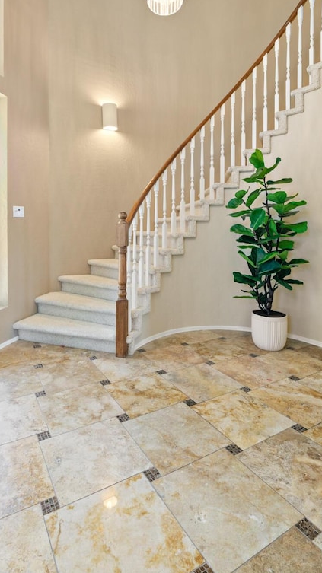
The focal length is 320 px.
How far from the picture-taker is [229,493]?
1.66m

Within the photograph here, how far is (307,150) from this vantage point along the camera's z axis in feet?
10.3

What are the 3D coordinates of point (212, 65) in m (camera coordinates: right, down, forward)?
(0.78, -3.37, 4.44)

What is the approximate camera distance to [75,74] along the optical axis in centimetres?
363

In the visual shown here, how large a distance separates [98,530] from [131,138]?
4.13 m

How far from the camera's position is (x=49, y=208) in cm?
373

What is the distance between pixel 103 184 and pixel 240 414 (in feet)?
10.3

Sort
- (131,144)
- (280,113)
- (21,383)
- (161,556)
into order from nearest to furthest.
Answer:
(161,556), (21,383), (280,113), (131,144)

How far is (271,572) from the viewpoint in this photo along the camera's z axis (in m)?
1.34

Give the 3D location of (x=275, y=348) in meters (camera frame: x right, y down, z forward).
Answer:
(1.08, 0.55, 3.32)

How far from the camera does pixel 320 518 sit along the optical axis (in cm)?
157

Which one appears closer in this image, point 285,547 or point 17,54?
point 285,547

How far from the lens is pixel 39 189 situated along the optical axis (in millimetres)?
3487

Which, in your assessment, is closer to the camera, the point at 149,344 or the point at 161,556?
the point at 161,556

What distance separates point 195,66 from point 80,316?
13.1 feet

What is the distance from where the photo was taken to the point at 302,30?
3.72 metres

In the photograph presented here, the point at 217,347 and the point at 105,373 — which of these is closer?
the point at 105,373

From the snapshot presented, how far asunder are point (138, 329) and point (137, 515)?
1.72 meters

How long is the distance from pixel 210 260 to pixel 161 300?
750 mm

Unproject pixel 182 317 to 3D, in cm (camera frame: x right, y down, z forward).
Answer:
(22, 30, 372)

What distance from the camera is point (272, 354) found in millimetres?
3274

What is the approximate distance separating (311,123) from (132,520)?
3.41 meters

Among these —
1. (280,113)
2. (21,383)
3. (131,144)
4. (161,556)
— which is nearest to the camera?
(161,556)
